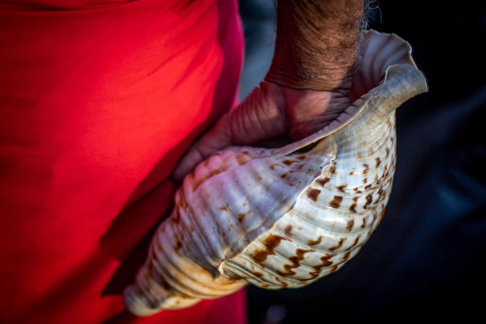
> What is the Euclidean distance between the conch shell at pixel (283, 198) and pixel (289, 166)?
3.3 cm
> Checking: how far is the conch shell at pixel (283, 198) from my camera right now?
26.9 cm
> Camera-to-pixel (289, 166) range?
28.7 cm
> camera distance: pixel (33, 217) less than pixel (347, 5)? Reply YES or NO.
NO
